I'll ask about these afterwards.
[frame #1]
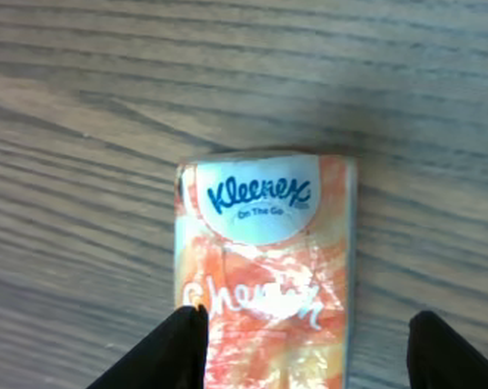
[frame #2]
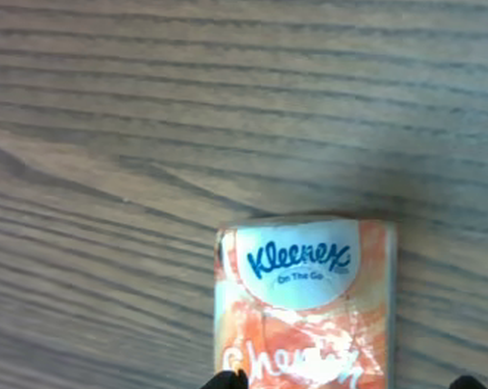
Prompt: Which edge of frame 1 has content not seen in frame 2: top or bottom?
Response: bottom

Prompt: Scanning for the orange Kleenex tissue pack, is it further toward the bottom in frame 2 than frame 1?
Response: yes

